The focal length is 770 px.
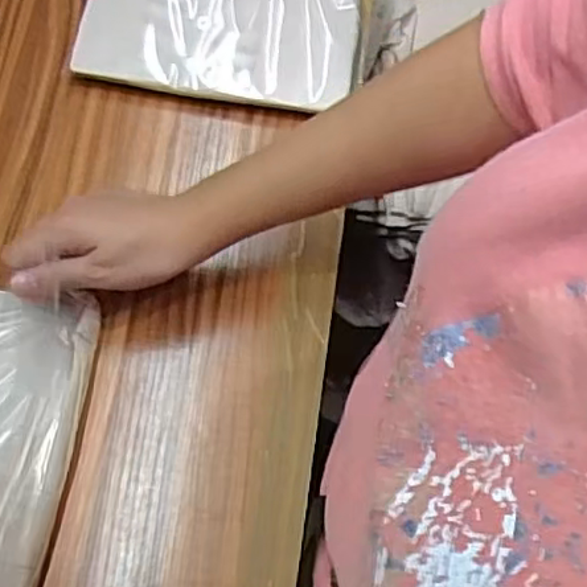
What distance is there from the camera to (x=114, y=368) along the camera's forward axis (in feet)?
1.636

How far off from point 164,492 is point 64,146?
261mm

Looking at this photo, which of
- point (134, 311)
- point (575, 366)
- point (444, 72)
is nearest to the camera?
point (575, 366)

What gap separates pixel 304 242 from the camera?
1.777 ft

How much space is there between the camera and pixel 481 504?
21.4cm

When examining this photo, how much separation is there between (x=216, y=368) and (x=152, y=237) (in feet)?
0.360

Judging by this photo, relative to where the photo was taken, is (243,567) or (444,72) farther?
(243,567)

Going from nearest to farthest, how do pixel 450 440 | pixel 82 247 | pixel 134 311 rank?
pixel 450 440
pixel 82 247
pixel 134 311

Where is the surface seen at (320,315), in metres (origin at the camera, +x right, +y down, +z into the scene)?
(0.018, 0.014, 0.519)

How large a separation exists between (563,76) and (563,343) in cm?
17.9

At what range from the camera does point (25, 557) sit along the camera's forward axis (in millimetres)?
431

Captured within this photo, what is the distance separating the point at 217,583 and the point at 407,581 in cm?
27.2

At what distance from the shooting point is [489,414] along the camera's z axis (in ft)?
0.737

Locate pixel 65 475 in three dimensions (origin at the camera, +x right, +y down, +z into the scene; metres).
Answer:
(-0.135, 0.107, 0.452)

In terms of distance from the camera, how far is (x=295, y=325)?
0.522 metres

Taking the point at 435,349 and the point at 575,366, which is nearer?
the point at 575,366

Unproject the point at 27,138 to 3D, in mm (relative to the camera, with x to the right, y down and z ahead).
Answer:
(-197, -115, 558)

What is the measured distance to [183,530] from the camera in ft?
1.534

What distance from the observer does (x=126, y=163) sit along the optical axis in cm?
55.7

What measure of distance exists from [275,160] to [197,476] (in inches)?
7.91

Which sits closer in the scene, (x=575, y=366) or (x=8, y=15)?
(x=575, y=366)

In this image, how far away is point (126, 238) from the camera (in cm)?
43.6

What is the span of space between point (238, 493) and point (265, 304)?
0.127 m
